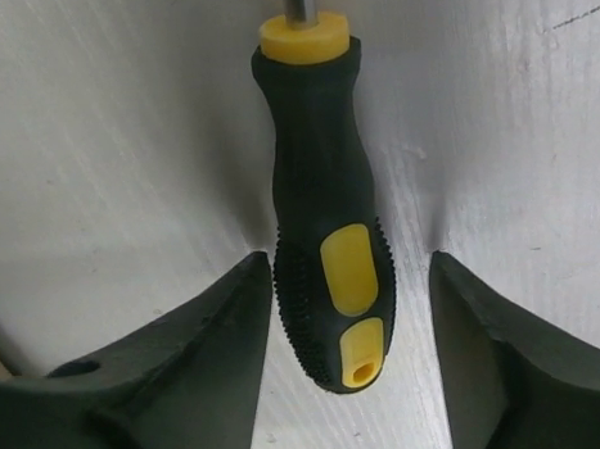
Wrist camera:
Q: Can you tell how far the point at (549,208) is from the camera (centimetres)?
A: 13.6 centimetres.
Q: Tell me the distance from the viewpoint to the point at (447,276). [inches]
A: 4.6 inches.
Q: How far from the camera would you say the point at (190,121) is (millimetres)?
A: 129 millimetres.
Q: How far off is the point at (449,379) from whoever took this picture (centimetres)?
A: 11.7 centimetres.
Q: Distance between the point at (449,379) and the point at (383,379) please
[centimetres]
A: 8.2 centimetres.
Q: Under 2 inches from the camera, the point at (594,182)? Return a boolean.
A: False
